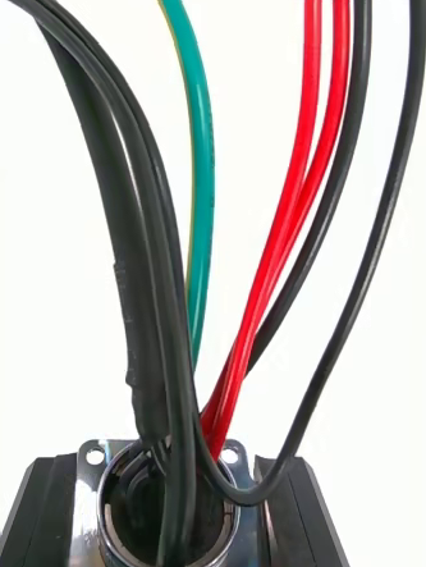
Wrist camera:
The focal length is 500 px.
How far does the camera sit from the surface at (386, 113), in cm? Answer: 18.3
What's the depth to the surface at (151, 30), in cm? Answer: 18.2
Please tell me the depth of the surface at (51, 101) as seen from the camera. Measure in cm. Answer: 19.2
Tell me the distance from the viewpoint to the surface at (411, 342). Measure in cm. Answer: 21.2
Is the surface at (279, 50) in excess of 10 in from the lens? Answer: No.
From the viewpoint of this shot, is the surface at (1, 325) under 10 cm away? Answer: No.
